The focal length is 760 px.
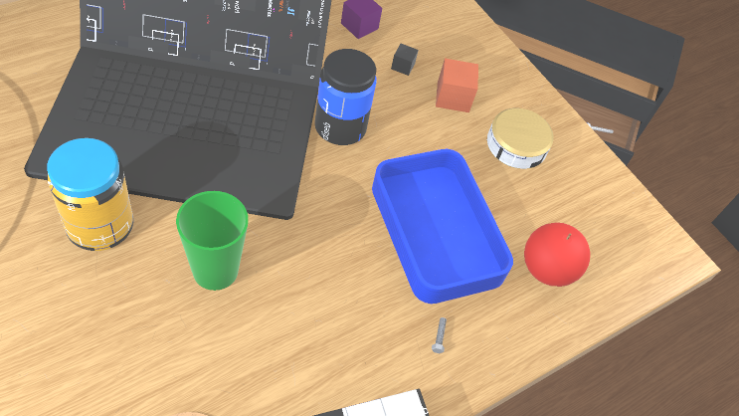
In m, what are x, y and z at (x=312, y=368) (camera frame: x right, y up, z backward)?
(-0.062, -0.176, -0.833)

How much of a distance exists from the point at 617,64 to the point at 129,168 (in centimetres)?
137.7

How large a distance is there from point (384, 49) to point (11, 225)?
1.848 ft

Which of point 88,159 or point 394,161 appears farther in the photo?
point 394,161

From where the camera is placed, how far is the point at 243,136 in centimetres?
98.4

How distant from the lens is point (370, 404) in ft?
2.559

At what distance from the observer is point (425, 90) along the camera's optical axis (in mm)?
1092

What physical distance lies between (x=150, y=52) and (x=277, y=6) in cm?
18.9

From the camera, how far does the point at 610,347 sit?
1.977 meters

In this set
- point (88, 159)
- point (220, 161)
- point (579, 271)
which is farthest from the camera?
point (220, 161)

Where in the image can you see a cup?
(213, 230)

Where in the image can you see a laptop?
(198, 74)

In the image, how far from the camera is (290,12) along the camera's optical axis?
39.48 inches

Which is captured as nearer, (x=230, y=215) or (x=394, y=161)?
(x=230, y=215)

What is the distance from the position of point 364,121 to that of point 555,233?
0.921ft

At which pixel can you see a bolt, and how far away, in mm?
[440, 336], 865 mm

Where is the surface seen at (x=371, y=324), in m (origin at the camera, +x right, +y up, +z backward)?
(0.002, -0.134, -0.872)

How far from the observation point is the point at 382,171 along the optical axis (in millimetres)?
973

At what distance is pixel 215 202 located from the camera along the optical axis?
2.711 feet

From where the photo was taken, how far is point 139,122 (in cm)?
97.3
